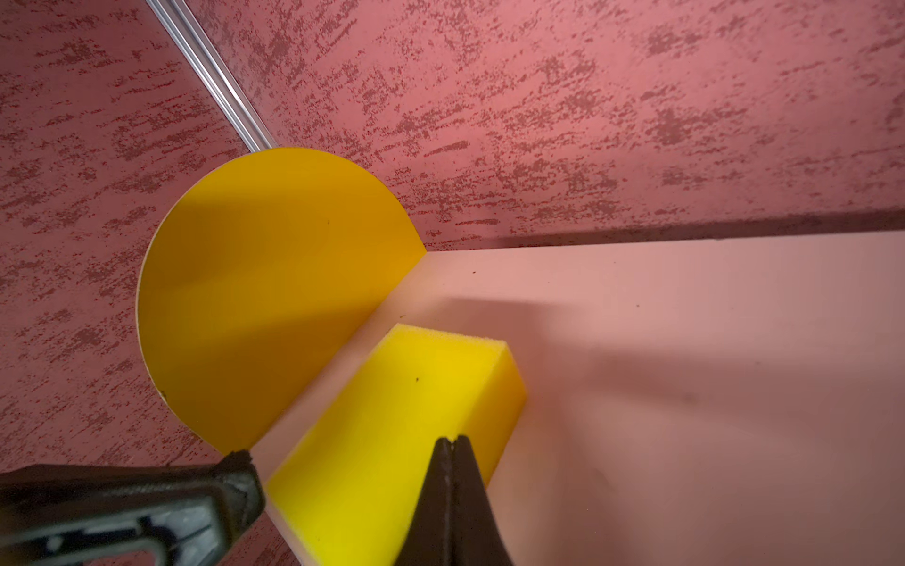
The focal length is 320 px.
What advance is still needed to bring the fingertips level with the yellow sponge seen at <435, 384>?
Roughly 1.0 inches ahead of the tips.
